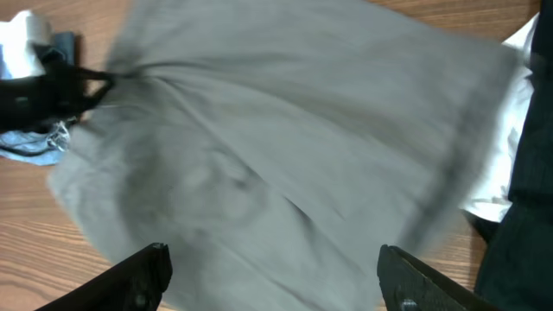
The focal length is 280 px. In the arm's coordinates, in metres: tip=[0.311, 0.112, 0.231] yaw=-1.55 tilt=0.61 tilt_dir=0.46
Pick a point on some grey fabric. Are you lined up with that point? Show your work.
Grey fabric: at (279, 150)
Going straight down, the gripper lands at: (334, 208)
Offset right in the picture ≈ -0.068 m
Offset up in the picture ≈ 0.070 m
Picture right, in the arm's axes = (cos(yaw), sin(yaw)) = (cos(-1.55), sin(-1.55)) = (0.021, -1.000)
Picture up, in the arm's axes = (-sin(yaw), cos(yaw)) = (1.000, 0.021)
Move = offset right × picture right + offset up × picture up = -0.068 × (0.021, -1.000) + 0.070 × (1.000, 0.021) = (0.069, 0.069) m
Target = tip + move = (0.311, 0.112) + (0.069, 0.069) = (0.380, 0.181) m
Length of the move = √(0.069² + 0.069²) = 0.098 m
Lined up (within 0.02 m)? 0.098 ≥ 0.02, so no
